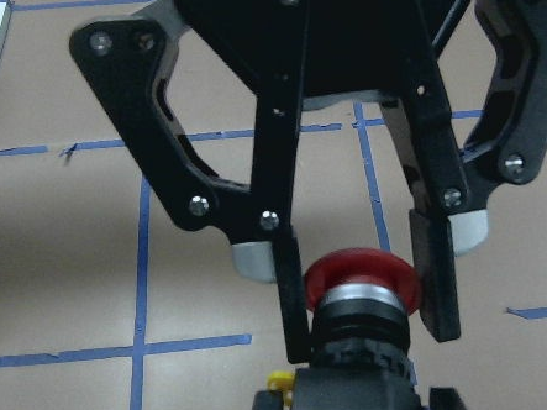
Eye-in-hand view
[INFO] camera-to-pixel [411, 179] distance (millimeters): 169
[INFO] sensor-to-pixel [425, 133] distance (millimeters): 153
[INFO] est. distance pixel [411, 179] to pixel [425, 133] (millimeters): 19
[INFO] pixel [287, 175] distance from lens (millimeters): 155
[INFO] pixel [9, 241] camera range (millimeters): 595
